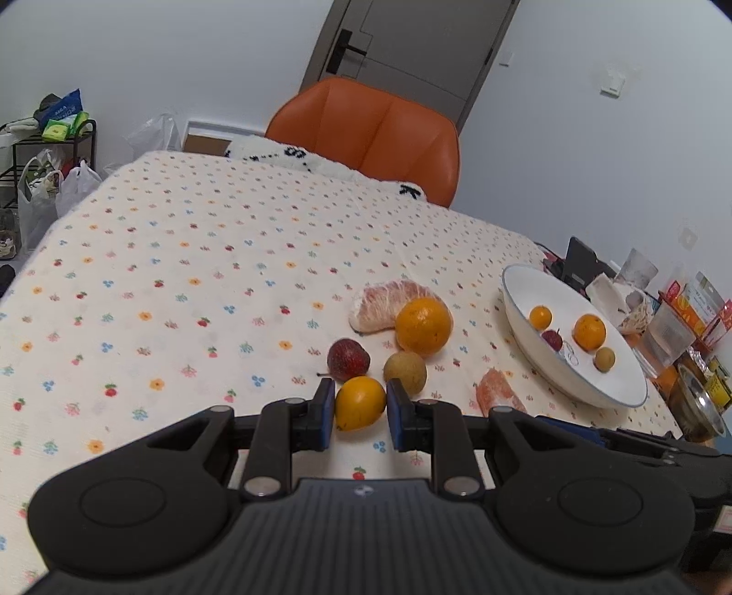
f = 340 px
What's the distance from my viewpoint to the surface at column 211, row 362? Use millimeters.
169 millimeters

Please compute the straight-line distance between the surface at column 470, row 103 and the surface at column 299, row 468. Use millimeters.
1907 millimeters

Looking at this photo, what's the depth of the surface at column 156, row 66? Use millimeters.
1047 millimeters

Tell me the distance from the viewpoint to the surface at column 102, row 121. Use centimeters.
110.7 centimeters

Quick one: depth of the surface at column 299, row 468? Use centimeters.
14.1 centimeters

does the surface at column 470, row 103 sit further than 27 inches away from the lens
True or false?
true

